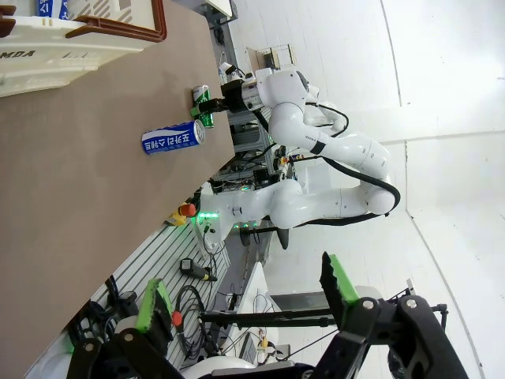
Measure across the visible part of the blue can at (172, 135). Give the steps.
Real span: about 4.7 cm
Opposite edges: (171, 126), (175, 148)
Span in the image = sqrt((175 - 171)^2 + (148 - 126)^2) = 22 px
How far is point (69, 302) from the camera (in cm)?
34.8
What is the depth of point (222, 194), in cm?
107.7
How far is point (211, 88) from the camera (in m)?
0.992
